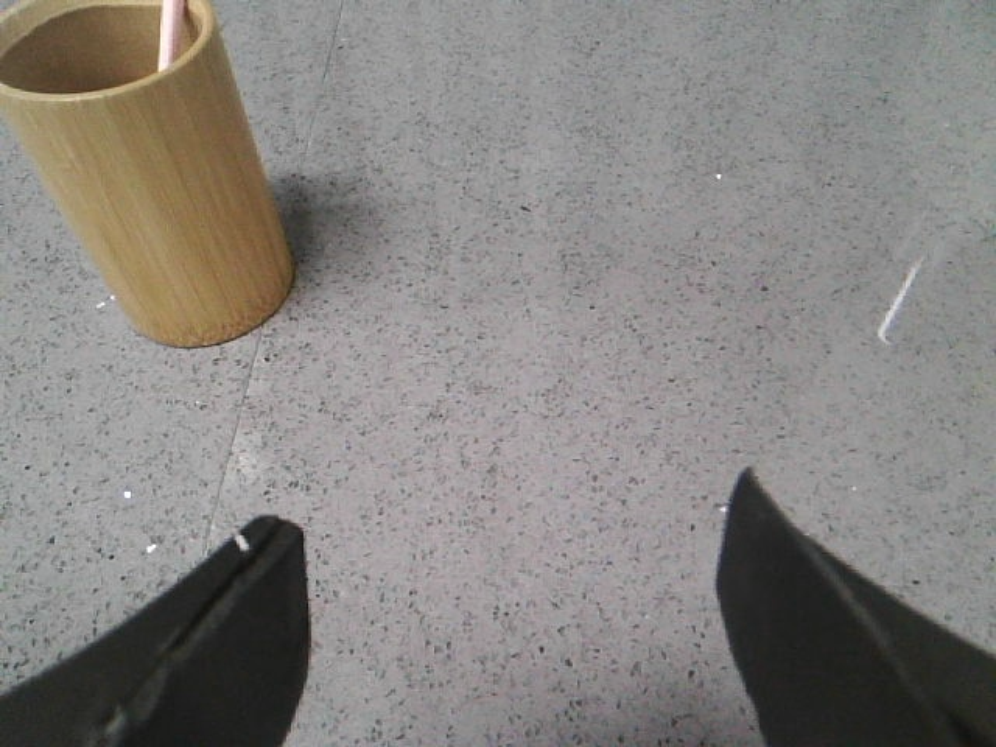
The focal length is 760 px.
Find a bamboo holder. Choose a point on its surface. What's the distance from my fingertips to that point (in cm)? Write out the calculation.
Where the fingertips would meet: at (512, 565), depth ≈ 11.7 cm
Bamboo holder: at (147, 159), depth ≈ 27.1 cm
Forward = object depth - fingertip depth = 27.1 - 11.7 = 15.4 cm
Right of the fingertips ≈ -12.4 cm
Down from the fingertips ≈ -10.1 cm
Total distance = √(forward² + right² + down²) = √(15.4² + (-12.4)² + (-10.1)²) = 22.2 cm
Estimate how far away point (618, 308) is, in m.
0.362
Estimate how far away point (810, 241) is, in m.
0.386
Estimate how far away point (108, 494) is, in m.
0.308
